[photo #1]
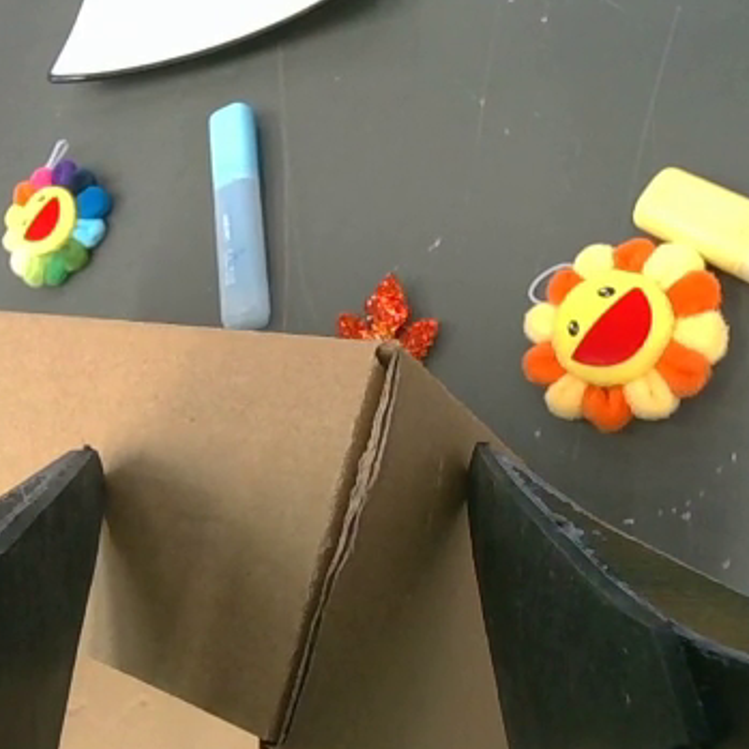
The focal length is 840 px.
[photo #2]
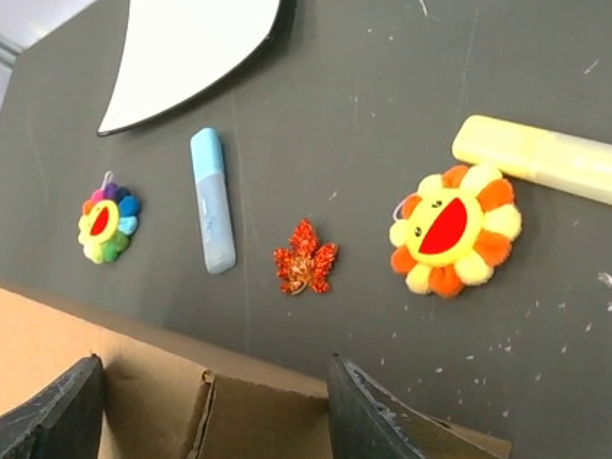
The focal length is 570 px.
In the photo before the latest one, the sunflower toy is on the right.
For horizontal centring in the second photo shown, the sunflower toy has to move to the left.
